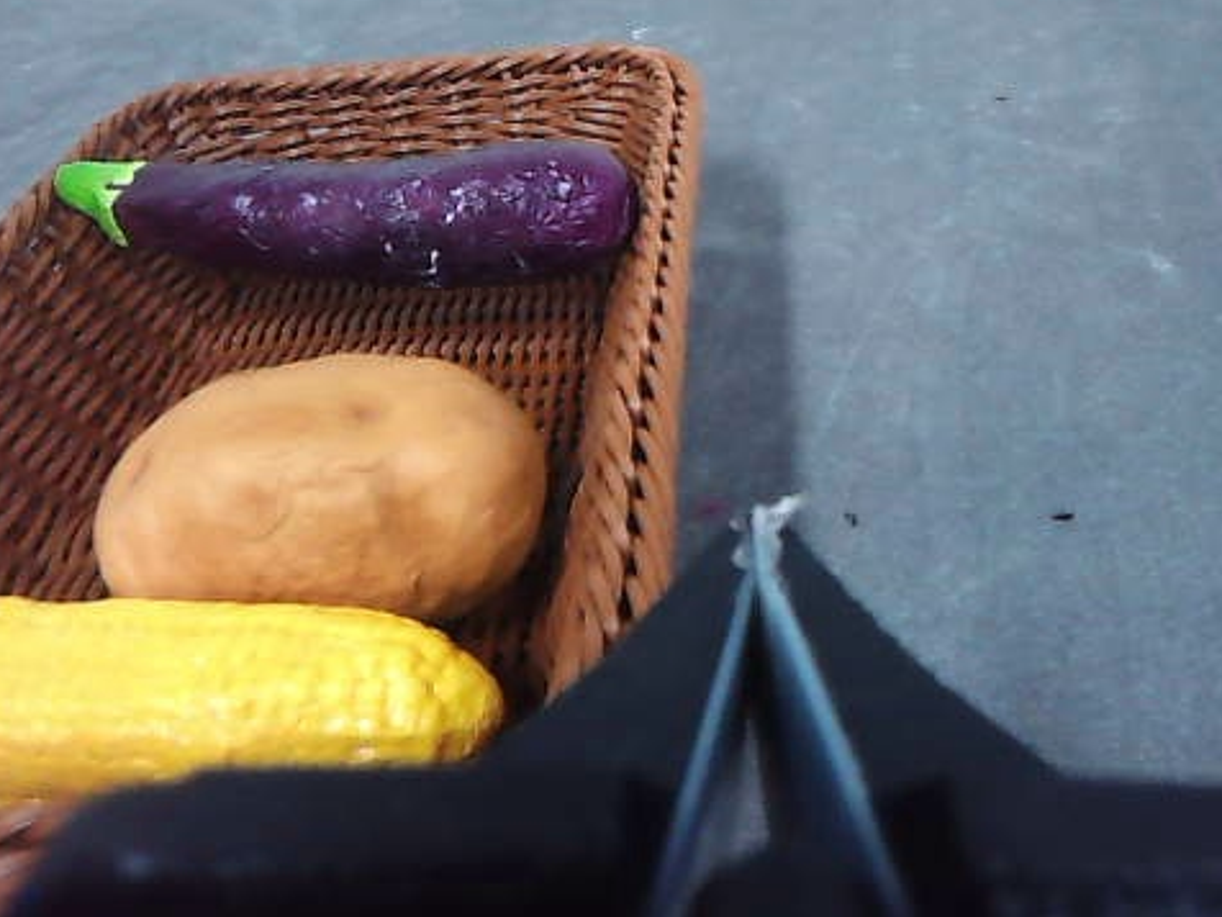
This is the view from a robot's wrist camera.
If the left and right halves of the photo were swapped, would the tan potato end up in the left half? no
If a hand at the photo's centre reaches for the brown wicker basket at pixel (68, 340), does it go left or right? left
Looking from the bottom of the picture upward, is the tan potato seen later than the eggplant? no
